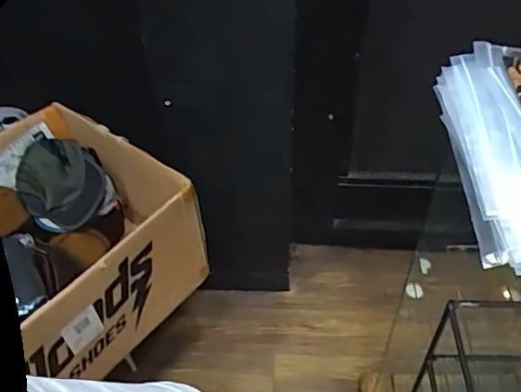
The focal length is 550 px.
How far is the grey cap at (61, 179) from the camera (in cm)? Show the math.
Edges: (59, 139), (59, 232)
Actual span: about 21.4 cm
Span in the image = 232 - 139 = 93 px
Depth = focal length * actual span / span in the image = 550 * 21.4 / 93 = 126.6 cm
